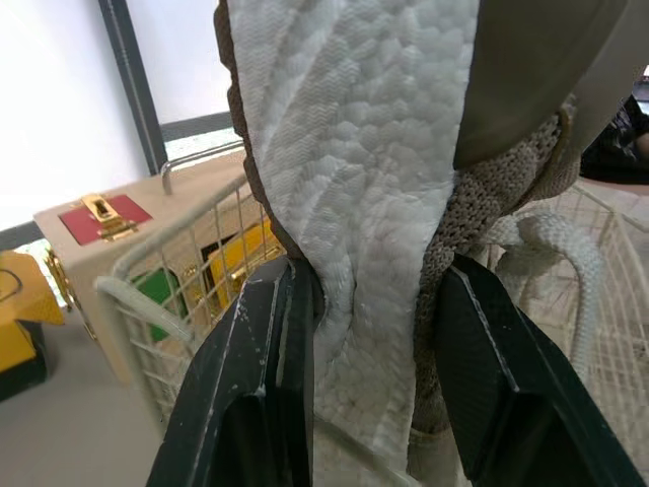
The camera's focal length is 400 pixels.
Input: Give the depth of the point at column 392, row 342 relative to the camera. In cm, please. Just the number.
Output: 8.9
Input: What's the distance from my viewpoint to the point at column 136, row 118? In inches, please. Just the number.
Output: 25.1
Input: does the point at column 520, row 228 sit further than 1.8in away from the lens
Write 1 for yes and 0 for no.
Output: 1
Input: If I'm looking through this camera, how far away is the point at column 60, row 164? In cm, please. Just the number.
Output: 57.7
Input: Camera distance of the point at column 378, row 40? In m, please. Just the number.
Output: 0.061
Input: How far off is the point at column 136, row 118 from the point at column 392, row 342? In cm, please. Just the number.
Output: 67.3
